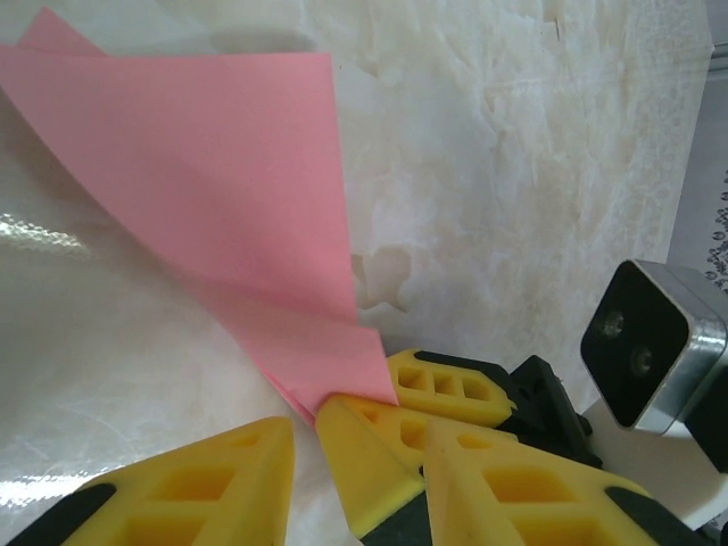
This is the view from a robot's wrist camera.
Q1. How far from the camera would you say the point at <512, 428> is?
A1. 5.7 inches

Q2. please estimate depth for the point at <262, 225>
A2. 5.2 inches

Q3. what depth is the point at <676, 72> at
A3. 19.1 inches

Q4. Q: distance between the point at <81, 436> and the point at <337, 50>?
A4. 5.2 inches

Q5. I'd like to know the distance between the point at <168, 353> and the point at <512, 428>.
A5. 4.3 inches

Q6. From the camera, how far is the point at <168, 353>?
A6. 4.7 inches

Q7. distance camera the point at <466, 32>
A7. 7.6 inches

